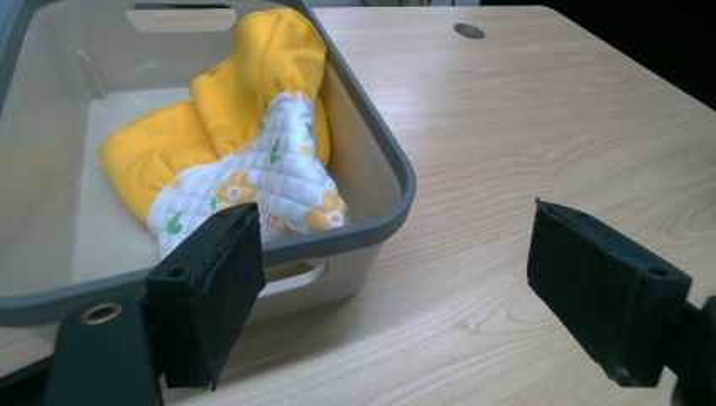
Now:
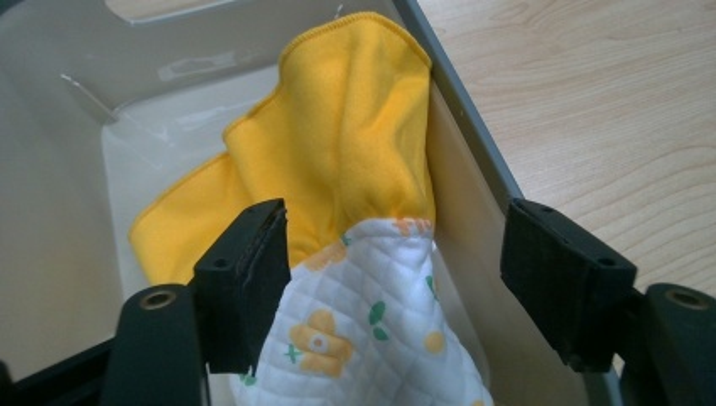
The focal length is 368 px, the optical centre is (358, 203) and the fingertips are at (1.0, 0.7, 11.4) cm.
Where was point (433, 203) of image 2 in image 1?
[328, 144]
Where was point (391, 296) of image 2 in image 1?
[283, 131]
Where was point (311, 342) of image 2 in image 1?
[228, 193]
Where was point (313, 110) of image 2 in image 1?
[250, 49]
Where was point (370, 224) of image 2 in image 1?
[276, 98]
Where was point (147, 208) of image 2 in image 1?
[120, 130]
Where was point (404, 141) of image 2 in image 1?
[302, 65]
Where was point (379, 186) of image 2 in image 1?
[282, 74]
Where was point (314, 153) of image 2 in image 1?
[248, 73]
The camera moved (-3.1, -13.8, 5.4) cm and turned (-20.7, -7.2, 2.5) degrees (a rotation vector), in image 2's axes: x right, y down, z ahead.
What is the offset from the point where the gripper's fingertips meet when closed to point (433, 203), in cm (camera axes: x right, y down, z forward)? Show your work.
Match in image 1: (328, 144)
Lens distortion: small
Corrected for the turn = (328, 144) rotated by (20.7, 7.2, -2.5) degrees = (368, -7)
Disparity in y = -7 - 203 = -210 px
Pixels from centre = -7 - 203 = -210 px
Depth = (focal length · move down - pixels from centre · move ahead) / disparity = (368 · (-13.8) - (-210) · 5.4) / (-210) = (-5078.4 - (-1134)) / (-210) = -3944.4 / (-210) = 18.8 cm
Right of the camera = (x - centre x) · depth / focal length = (433 - 358) · 18.8 / 368 = 3.8 cm
Down from the camera = (y - centre y) · depth / focal length = (203 - 203) · 18.8 / 368 = 0.0 cm
Offset = (right, down, depth) - fingertips = (3.8, 0.0, 18.8) - (1.0, 0.7, 11.4) = (2.8, -0.7, 7.4) cm
If I closed now, would that point be between the fingertips? no
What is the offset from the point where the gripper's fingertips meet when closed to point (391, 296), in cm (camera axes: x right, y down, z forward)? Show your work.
Match in image 1: (283, 131)
Lens distortion: small
Corrected for the turn = (283, 131) rotated by (20.7, 7.2, -2.5) degrees = (316, -19)
Disparity in y = -19 - 296 = -315 px
Pixels from centre = -19 - 203 = -222 px
Depth = (focal length · move down - pixels from centre · move ahead) / disparity = (368 · (-13.8) - (-222) · 5.4) / (-315) = (-5078.4 - (-1198.8)) / (-315) = -3879.6 / (-315) = 12.3 cm
Right of the camera = (x - centre x) · depth / focal length = (391 - 358) · 12.3 / 368 = 1.1 cm
Down from the camera = (y - centre y) · depth / focal length = (296 - 203) · 12.3 / 368 = 3.1 cm
Offset = (right, down, depth) - fingertips = (1.1, 3.1, 12.3) - (1.0, 0.7, 11.4) = (0.1, 2.4, 0.9) cm
If I closed now, would that point be between the fingertips? no
